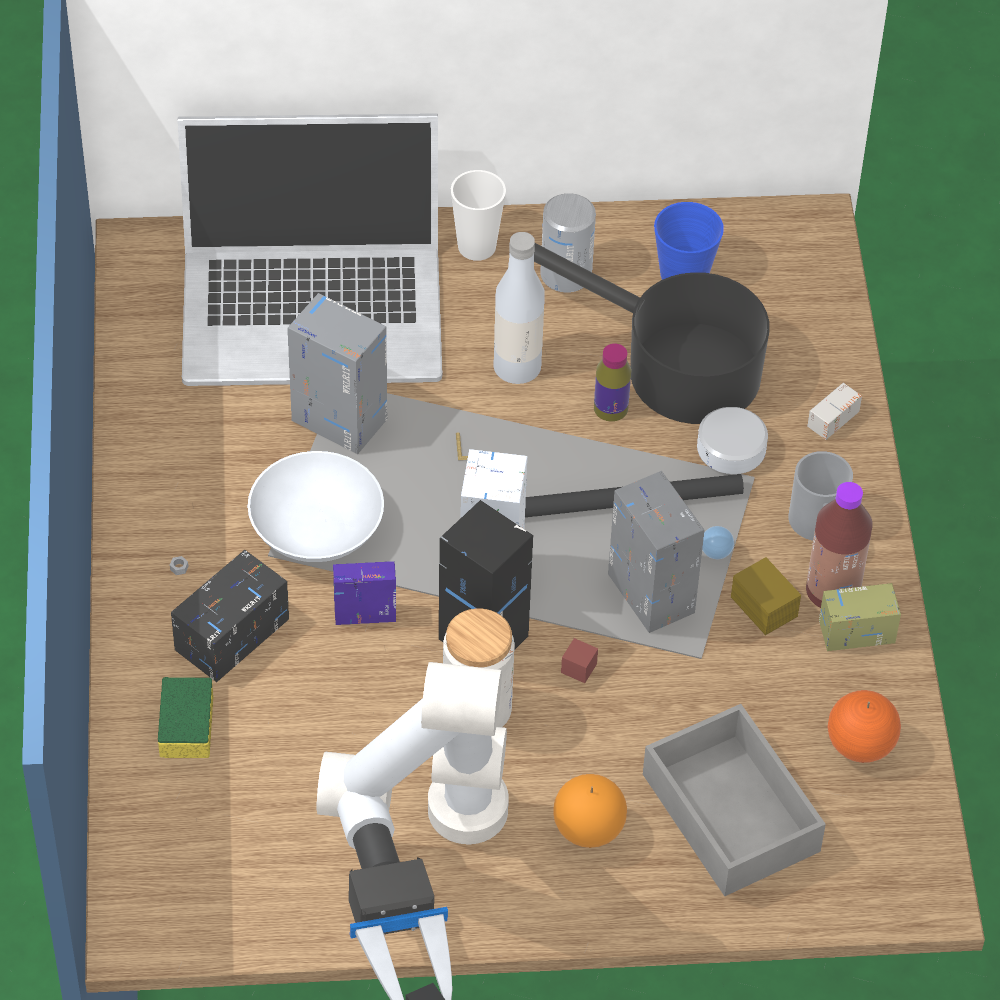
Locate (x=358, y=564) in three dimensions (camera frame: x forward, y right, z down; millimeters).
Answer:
(3794, -165, 75)

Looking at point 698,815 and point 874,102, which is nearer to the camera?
point 698,815

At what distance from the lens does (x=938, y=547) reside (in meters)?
5.106

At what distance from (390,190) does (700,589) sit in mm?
677

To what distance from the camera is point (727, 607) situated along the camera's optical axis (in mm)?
3873

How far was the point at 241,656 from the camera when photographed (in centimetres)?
380.4

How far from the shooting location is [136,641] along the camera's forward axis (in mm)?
3825

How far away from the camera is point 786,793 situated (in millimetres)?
3677

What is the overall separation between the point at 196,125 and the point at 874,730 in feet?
3.774

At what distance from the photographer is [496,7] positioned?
3.988 meters

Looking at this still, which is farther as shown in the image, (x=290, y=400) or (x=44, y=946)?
(x=44, y=946)

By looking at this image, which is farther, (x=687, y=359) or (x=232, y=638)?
(x=687, y=359)

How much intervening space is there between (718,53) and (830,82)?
0.517 feet

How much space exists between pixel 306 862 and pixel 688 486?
685 millimetres

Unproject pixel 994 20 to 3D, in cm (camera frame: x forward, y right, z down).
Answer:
(583.8, 88.5, -85.8)

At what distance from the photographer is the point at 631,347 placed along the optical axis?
404.8 cm

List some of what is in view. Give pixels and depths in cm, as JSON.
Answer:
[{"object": "cup", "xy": [687, 238], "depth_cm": 419.3}, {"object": "laptop", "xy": [307, 238], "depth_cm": 418.1}]

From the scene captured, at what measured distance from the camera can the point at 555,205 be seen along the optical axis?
410.2 cm
